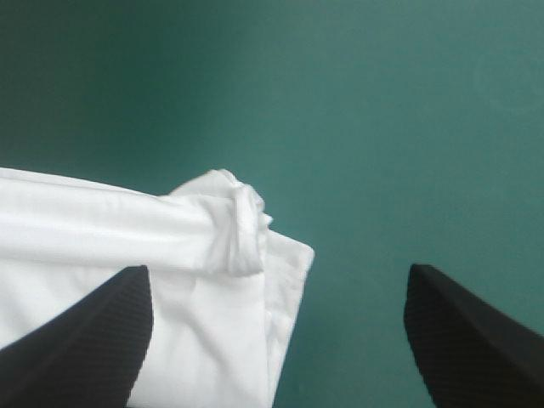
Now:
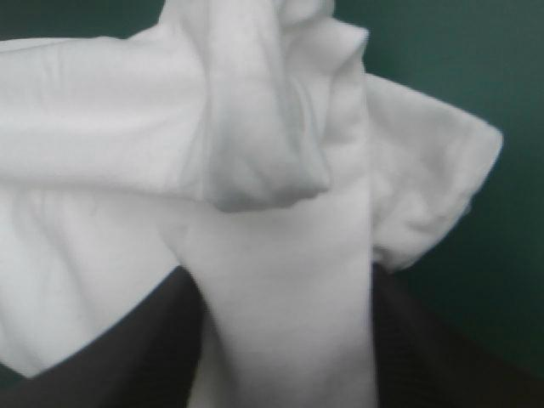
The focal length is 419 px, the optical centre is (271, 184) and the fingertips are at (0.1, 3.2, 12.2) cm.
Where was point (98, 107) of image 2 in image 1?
[144, 229]
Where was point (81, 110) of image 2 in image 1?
[134, 230]
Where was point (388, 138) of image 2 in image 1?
[273, 254]
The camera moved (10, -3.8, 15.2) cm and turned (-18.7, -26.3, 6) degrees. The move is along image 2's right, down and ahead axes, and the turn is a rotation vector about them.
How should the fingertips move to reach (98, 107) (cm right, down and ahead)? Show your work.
Same point in image 1: (144, 229)
Lens distortion: small
Without the rotation = (144, 229) rotated by (18.7, 26.3, -6) degrees = (340, 92)
Shift in x = 340 - 98 = 242 px
Pixels from centre = 340 - 271 = 69 px
Depth = (focal length * move right - pixels from centre * move ahead) / shift = (419 * 10 - 69 * 15.2) / 242 = (4190 - 1048.8) / 242 = 3141.2 / 242 = 13.0 cm
Right of the camera = (x - centre x) * depth / focal length = (98 - 271) * 13.0 / 419 = -5.4 cm
Down from the camera = (y - centre y) * depth / focal length = (107 - 184) * 13.0 / 419 = -2.4 cm
From the fingertips = (right, down, depth) - fingertips = (-5.4, -2.4, 13.0) - (0.1, 3.2, 12.2) = (-5.5, -5.6, 0.8) cm
Would closing now pinch that exact spot? no
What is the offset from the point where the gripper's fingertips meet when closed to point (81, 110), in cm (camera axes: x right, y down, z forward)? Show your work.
Same point in image 1: (134, 230)
Lens distortion: small
Without the rotation = (134, 230) rotated by (18.7, 26.3, -6) degrees = (330, 94)
Shift in x = 330 - 81 = 249 px
Pixels from centre = 330 - 271 = 59 px
Depth = (focal length * move right - pixels from centre * move ahead) / shift = (419 * 10 - 59 * 15.2) / 249 = (4190 - 896.8) / 249 = 3293.2 / 249 = 13.2 cm
Right of the camera = (x - centre x) * depth / focal length = (81 - 271) * 13.2 / 419 = -6.0 cm
Down from the camera = (y - centre y) * depth / focal length = (110 - 184) * 13.2 / 419 = -2.3 cm
From the fingertips = (right, down, depth) - fingertips = (-6.0, -2.3, 13.2) - (0.1, 3.2, 12.2) = (-6.1, -5.5, 1.0) cm
Would closing now pinch that exact spot? no
